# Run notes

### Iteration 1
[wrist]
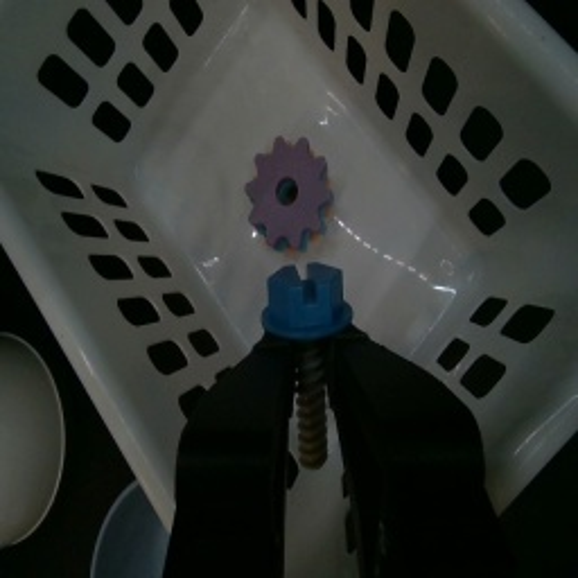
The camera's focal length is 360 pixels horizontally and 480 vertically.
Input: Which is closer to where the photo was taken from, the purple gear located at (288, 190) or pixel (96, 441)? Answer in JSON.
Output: {"estimate": "purple gear located at (288, 190)"}

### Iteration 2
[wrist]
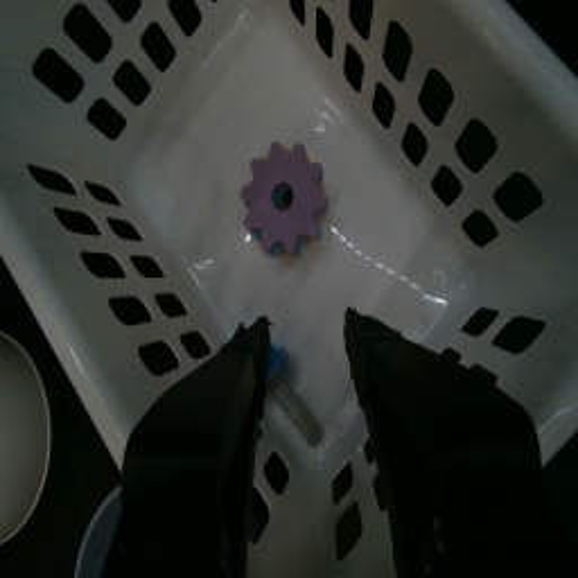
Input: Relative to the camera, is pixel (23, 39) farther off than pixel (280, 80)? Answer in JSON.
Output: {"estimate": false}
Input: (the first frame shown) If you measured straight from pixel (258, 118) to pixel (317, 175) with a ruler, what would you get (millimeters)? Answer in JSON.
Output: {"estimate_mm": 59}
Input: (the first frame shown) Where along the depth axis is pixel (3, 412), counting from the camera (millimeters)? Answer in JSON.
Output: {"estimate_mm": 263}
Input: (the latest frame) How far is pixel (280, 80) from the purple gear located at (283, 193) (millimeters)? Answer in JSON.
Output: {"estimate_mm": 64}
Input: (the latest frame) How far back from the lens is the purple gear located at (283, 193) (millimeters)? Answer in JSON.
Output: {"estimate_mm": 230}
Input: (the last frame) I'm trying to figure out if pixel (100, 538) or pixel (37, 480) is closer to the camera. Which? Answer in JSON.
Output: {"estimate": "pixel (100, 538)"}
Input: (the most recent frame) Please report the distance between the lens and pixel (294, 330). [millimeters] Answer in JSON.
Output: {"estimate_mm": 233}
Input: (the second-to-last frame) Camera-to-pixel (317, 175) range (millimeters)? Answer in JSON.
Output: {"estimate_mm": 220}
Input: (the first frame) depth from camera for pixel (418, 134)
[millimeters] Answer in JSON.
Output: {"estimate_mm": 225}
